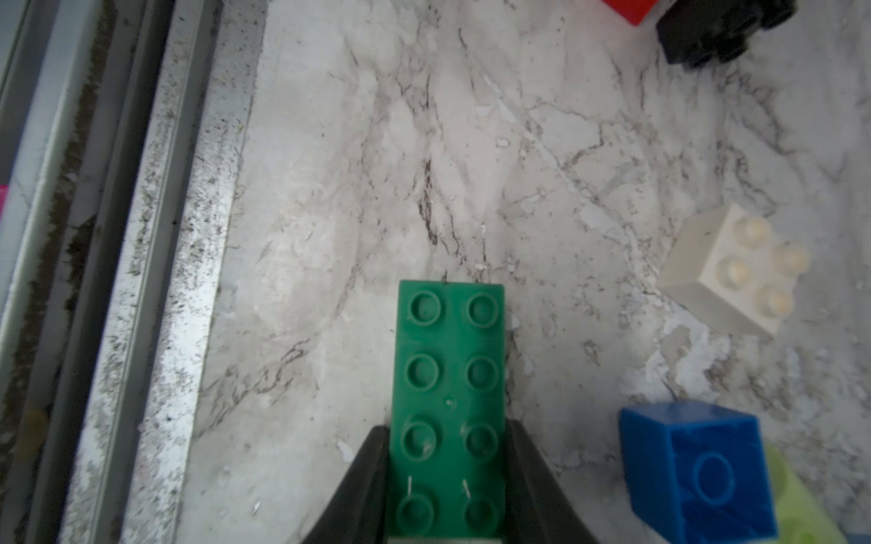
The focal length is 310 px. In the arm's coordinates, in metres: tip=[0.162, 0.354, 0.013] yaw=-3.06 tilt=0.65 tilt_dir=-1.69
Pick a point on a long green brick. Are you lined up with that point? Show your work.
Long green brick: pixel (450, 347)
Spot straight below the gripper: (439, 444)
Gap right in the image ≈ 0.000 m
Gap up in the image ≈ 0.028 m
Image right, in the arm's axes = (cos(yaw), sin(yaw)) = (cos(-3.06), sin(-3.06)) = (-0.997, -0.082)
Image up, in the arm's axes = (-sin(yaw), cos(yaw)) = (0.082, -0.997)
Move = gap right × image right + gap up × image up = 0.000 × (-0.997, -0.082) + 0.028 × (0.082, -0.997) = (0.002, -0.028) m
Target = tip + move = (0.162, 0.354) + (0.002, -0.028) = (0.164, 0.326) m
Distance to move = √(0.002² + (-0.028)²) = 0.028 m
Lined up (within 0.02 m)? 0.028 ≥ 0.02, so no
